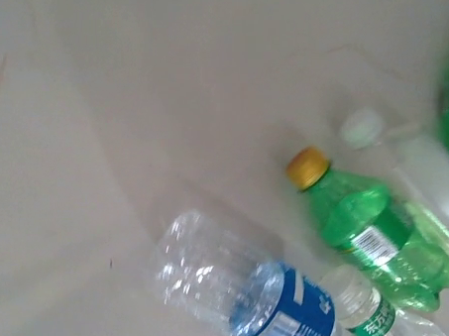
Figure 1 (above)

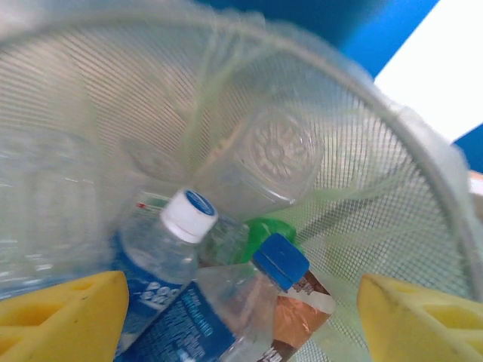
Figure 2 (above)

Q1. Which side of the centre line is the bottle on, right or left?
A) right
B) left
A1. B)

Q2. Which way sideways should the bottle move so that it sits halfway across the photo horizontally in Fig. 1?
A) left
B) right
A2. A)

